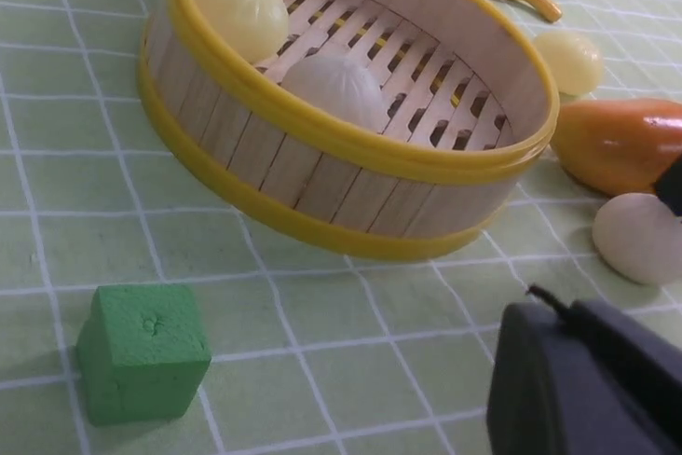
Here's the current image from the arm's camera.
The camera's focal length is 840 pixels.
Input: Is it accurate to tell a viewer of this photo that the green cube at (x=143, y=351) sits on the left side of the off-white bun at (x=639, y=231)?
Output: Yes.
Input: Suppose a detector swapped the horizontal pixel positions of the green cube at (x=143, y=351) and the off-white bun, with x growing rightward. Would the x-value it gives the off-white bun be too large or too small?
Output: Too small.
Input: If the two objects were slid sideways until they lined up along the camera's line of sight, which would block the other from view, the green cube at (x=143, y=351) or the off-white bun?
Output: The green cube.
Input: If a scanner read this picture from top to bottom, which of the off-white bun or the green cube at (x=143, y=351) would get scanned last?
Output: The green cube.
